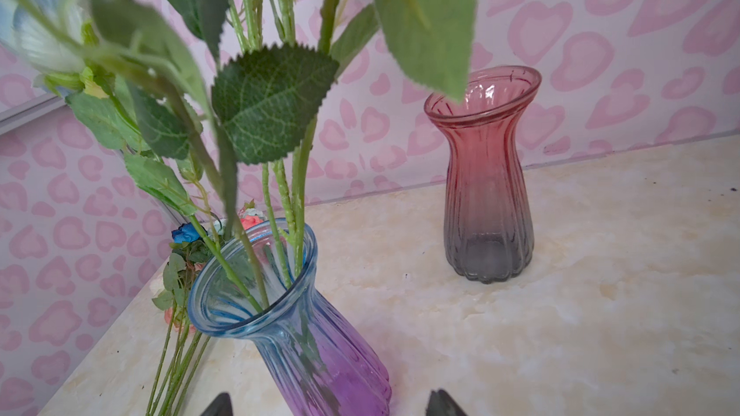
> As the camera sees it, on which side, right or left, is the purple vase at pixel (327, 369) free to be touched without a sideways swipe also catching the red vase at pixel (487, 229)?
left
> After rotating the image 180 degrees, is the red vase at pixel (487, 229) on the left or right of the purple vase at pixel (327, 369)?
left
